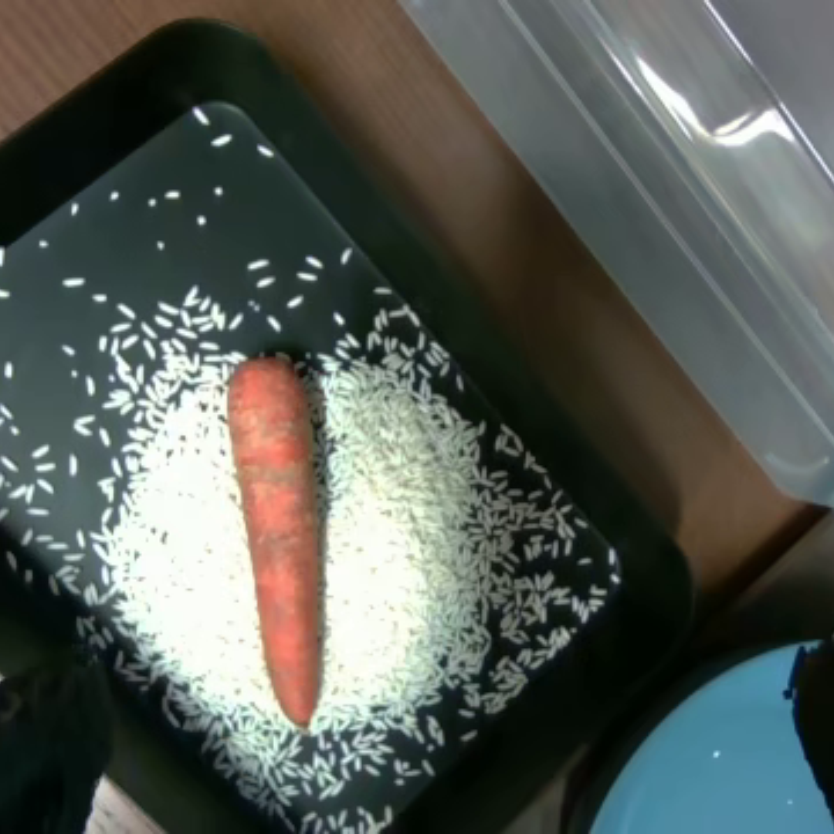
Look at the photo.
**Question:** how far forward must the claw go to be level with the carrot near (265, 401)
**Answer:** 15.8 cm

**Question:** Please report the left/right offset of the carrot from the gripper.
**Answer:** left 6.1 cm

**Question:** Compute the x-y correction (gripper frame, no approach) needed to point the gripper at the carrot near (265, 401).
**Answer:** left 6.1 cm, down 3.4 cm

